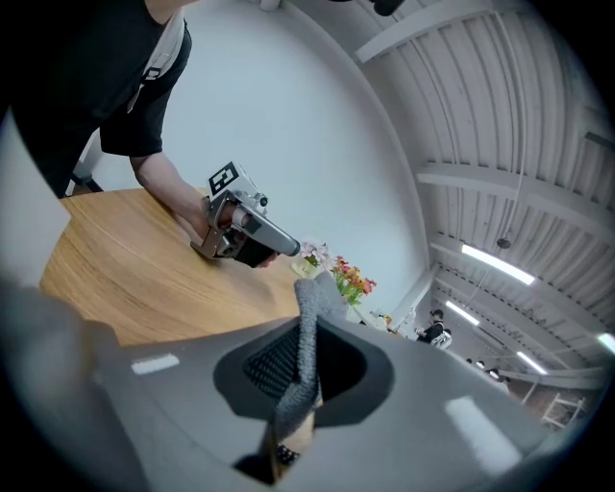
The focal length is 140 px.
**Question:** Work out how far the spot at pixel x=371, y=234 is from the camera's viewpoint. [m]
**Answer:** approximately 1.854m

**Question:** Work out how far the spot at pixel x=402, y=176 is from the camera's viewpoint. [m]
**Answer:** approximately 1.728m

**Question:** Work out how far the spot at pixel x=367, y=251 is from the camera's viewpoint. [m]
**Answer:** approximately 1.941m

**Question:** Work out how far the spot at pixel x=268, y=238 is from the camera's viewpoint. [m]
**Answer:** approximately 0.190m

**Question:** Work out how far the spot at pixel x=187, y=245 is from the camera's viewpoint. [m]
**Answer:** approximately 0.204m

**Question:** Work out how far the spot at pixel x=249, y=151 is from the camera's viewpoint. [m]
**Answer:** approximately 0.991m

